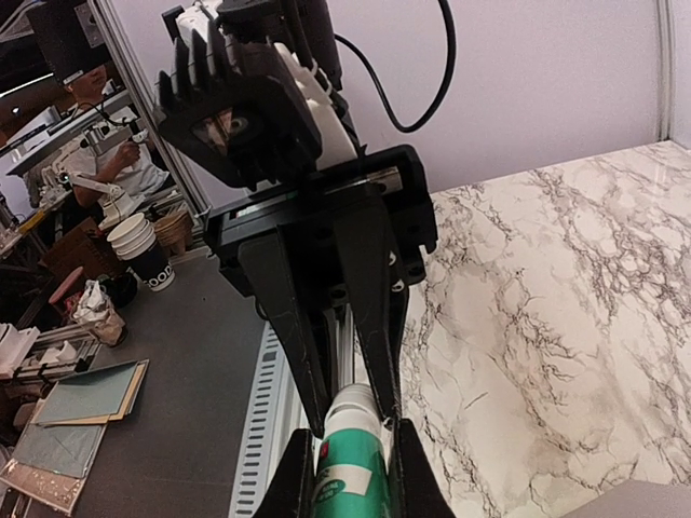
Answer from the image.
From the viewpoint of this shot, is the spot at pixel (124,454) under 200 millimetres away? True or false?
False
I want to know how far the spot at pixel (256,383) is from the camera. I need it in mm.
429 millimetres
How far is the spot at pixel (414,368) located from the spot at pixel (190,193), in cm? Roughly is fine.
56 centimetres
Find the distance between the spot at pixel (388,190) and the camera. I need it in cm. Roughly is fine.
15 centimetres
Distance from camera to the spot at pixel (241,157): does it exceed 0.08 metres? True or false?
True
